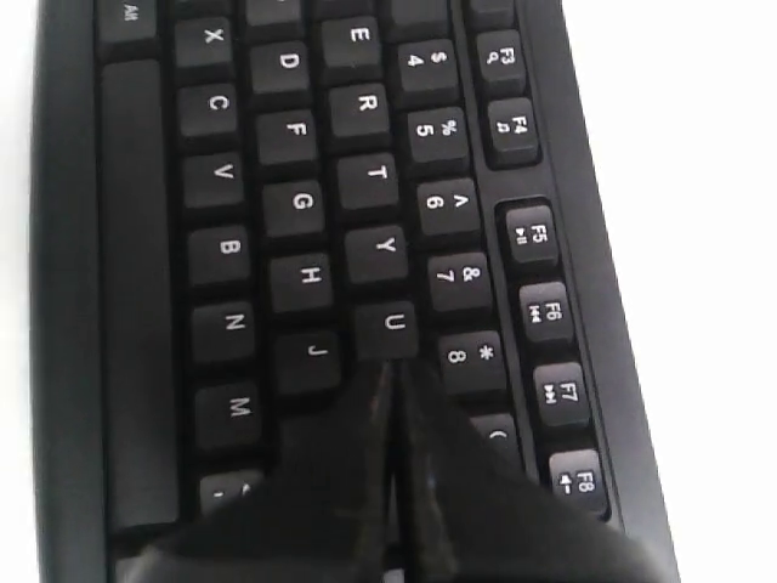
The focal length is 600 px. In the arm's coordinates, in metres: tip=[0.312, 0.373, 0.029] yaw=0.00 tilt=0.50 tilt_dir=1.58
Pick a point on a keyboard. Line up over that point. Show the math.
Keyboard: pixel (293, 191)
Spot straight below the gripper: (393, 426)
Error right in the image ~ -0.025 m
Error up in the image ~ 0.056 m
Image right, in the arm's axes = (cos(yaw), sin(yaw)) = (cos(0.00), sin(0.00)) = (1.000, 0.000)
Image up, in the arm's axes = (-sin(yaw), cos(yaw)) = (0.000, 1.000)
Move = error right * image right + error up * image up = -0.025 * (1.000, 0.000) + 0.056 * (0.000, 1.000) = (-0.025, 0.056) m
Goal = tip + move = (0.312, 0.373) + (-0.025, 0.056) = (0.287, 0.429) m
Distance to move = sqrt((-0.025)**2 + 0.056**2) = 0.061 m
Lined up already (within 0.02 m)? 0.061 >= 0.02, so no
